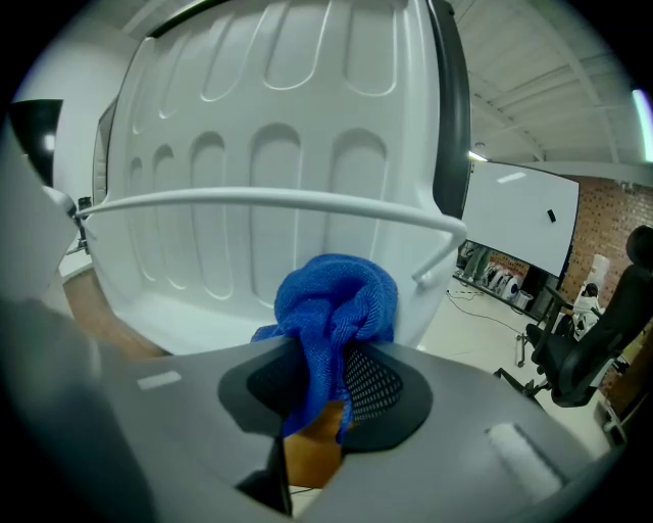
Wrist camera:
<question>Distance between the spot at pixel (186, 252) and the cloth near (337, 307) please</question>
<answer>0.145 meters</answer>
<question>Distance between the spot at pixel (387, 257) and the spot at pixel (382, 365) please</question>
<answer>0.066 meters</answer>
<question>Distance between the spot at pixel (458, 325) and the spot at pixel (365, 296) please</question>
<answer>2.225 meters</answer>
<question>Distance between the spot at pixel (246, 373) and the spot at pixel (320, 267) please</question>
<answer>0.067 meters</answer>
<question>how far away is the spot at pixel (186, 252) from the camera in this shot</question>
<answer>0.114 meters</answer>
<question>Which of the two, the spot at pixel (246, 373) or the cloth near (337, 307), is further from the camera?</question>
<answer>the cloth near (337, 307)</answer>
